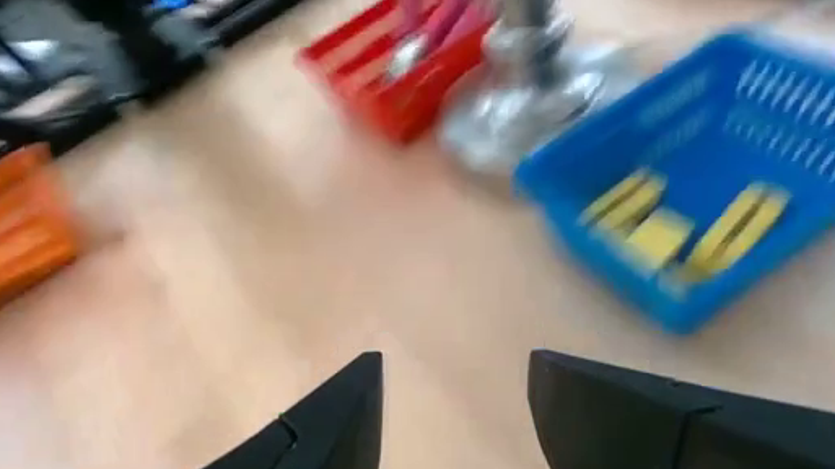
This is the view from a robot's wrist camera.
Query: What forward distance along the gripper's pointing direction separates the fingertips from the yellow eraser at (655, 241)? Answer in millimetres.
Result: approx. 155 mm
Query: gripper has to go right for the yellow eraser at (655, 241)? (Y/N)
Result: Y
